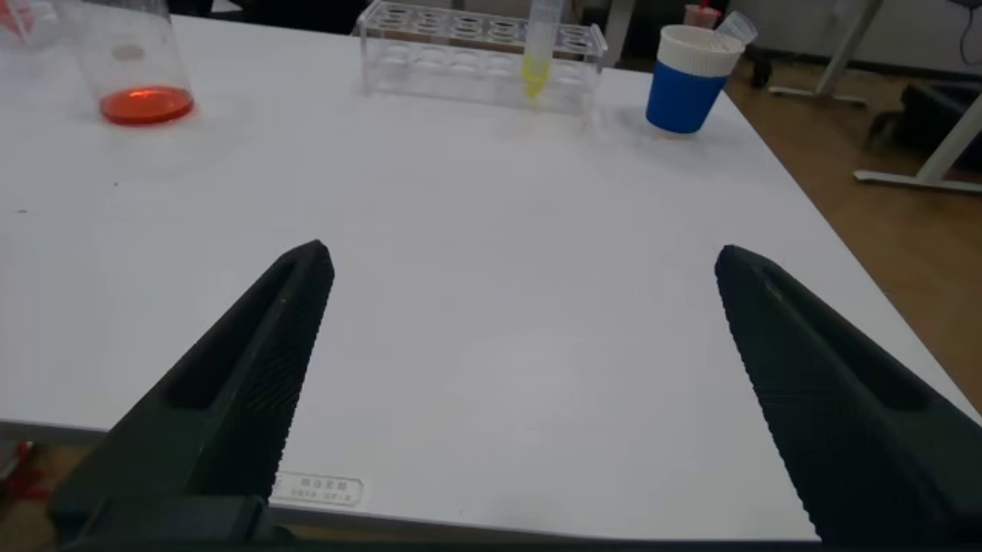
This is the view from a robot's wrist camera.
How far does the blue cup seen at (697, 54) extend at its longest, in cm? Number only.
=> 10.3
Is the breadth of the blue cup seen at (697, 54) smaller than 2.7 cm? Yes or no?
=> No
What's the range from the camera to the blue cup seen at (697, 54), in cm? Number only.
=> 44.4
